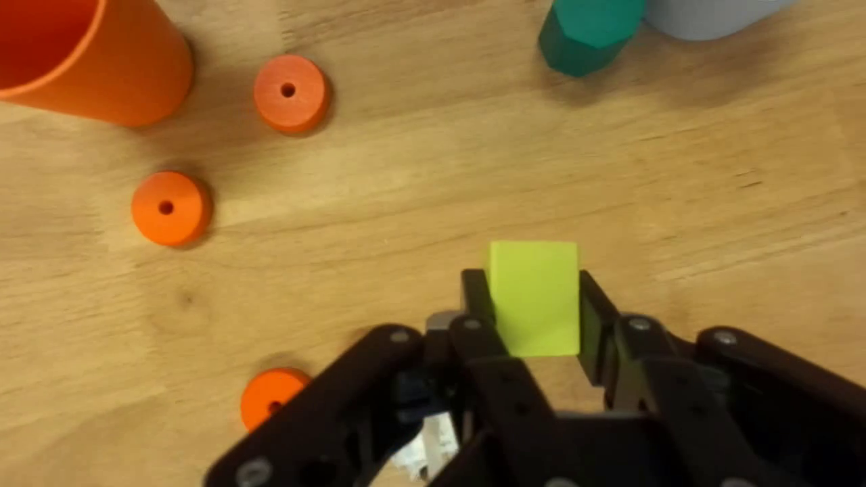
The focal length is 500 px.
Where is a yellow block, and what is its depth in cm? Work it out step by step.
Pixel: (534, 298)
Endpoints: (532, 240), (533, 356)
Apparent size = sqrt((533 - 532)**2 + (356 - 240)**2) = 116 px
Actual size ~ 3.5 cm
Depth = focal length * actual size / apparent size = 500 * 3.5 / 116 = 15.1 cm
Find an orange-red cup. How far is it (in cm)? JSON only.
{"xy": [129, 67], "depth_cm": 19.4}
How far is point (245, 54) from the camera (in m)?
0.252
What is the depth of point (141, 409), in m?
0.253
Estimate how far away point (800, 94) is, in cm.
24.8
